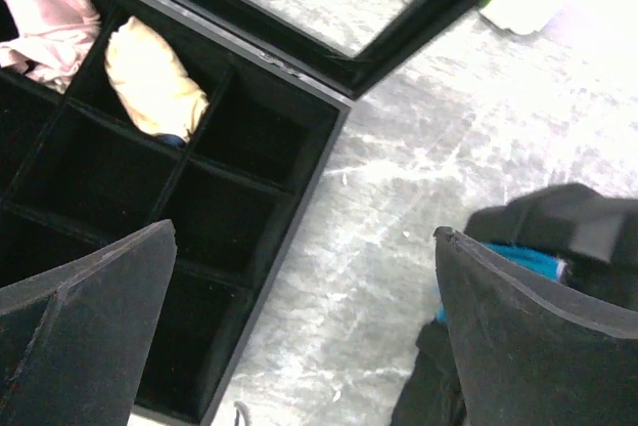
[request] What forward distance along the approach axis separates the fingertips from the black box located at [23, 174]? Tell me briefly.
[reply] The black box: 9.9 centimetres.
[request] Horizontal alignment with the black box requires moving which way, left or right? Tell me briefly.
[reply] Left, that's it.
